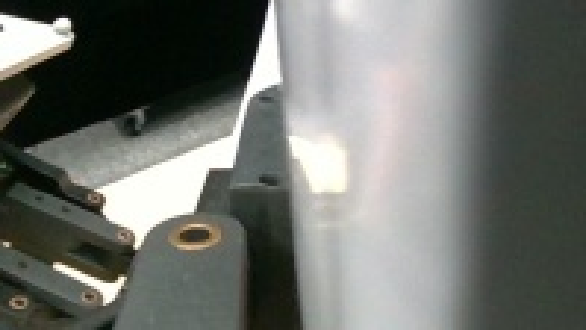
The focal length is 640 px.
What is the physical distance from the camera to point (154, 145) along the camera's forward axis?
1.56m

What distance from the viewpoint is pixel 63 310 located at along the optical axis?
212mm

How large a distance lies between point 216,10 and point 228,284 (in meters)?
1.43

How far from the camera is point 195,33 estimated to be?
1454 millimetres

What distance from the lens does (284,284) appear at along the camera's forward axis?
0.308 feet

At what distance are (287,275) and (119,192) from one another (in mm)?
346

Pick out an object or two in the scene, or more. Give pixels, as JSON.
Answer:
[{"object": "blurred pages", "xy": [578, 107]}]

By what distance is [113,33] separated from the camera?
1.34 m

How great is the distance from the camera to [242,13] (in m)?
1.49

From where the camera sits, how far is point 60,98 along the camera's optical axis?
1362 millimetres

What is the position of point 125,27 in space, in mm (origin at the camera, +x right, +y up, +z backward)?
(-356, 292, -1350)

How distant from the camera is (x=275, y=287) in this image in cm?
9.4

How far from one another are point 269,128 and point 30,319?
134 millimetres

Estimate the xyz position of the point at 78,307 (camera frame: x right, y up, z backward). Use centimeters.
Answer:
(-6.8, -4.5, -21.0)
